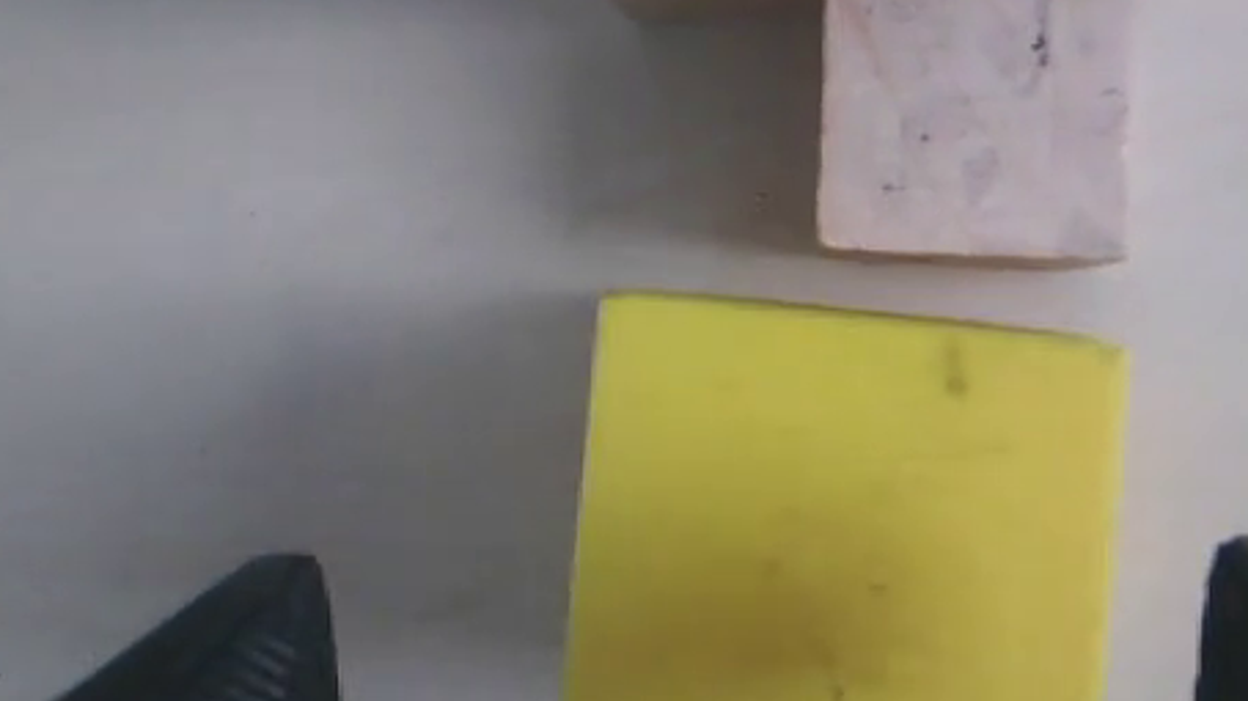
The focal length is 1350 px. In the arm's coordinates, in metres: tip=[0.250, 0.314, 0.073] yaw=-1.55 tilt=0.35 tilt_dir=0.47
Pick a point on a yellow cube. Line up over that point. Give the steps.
Yellow cube: at (850, 512)
Where the gripper would land: (805, 556)
Error right in the image ~ 0.005 m
Error up in the image ~ 0.005 m
Image right, in the arm's axes = (cos(yaw), sin(yaw)) = (cos(-1.55), sin(-1.55)) = (0.021, -1.000)
Image up, in the arm's axes = (-sin(yaw), cos(yaw)) = (1.000, 0.021)
Move = error right * image right + error up * image up = 0.005 * (0.021, -1.000) + 0.005 * (1.000, 0.021) = (0.005, -0.005) m
Target = tip + move = (0.250, 0.314) + (0.005, -0.005) = (0.255, 0.309) m
Distance to move = sqrt(0.005**2 + (-0.005)**2) = 0.007 m
Already lined up (within 0.02 m)? 0.007 < 0.02, so yes
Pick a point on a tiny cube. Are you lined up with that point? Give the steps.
Tiny cube: at (971, 59)
Where the gripper would land: (805, 556)
Error right in the image ~ 0.017 m
Error up in the image ~ 0.059 m
Image right, in the arm's axes = (cos(yaw), sin(yaw)) = (cos(-1.55), sin(-1.55)) = (0.021, -1.000)
Image up, in the arm's axes = (-sin(yaw), cos(yaw)) = (1.000, 0.021)
Move = error right * image right + error up * image up = 0.017 * (0.021, -1.000) + 0.059 * (1.000, 0.021) = (0.059, -0.016) m
Target = tip + move = (0.250, 0.314) + (0.059, -0.016) = (0.309, 0.298) m
Distance to move = sqrt(0.059**2 + (-0.016)**2) = 0.061 m
Lined up (within 0.02 m)? 0.061 >= 0.02, so no
